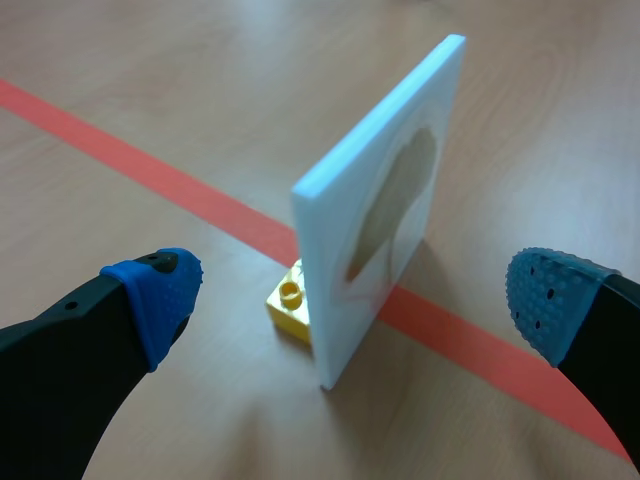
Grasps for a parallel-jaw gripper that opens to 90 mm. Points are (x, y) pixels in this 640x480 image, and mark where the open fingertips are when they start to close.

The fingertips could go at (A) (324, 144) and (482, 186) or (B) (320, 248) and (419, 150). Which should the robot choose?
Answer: A

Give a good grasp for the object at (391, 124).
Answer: [[333, 140], [462, 215]]

